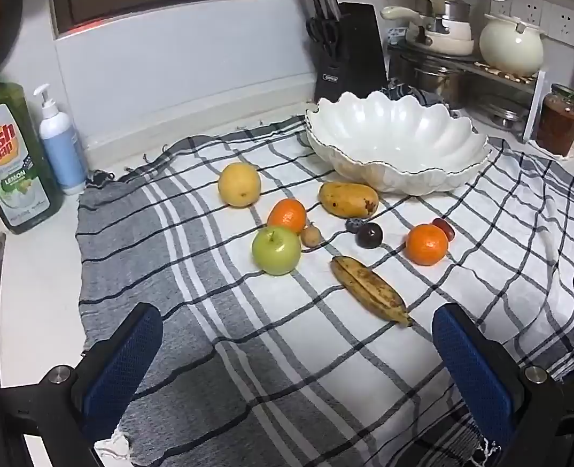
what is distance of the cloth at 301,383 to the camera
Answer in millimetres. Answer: Somewhere near 247 millimetres.
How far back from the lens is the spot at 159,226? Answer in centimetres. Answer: Maybe 40.0 centimetres.
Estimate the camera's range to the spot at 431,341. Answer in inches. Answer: Somewhere near 10.5 inches.
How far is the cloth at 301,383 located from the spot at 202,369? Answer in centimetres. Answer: They're about 8.4 centimetres apart.
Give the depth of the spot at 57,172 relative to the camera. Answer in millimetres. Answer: It's roughly 432 millimetres from the lens.
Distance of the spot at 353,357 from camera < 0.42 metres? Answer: yes
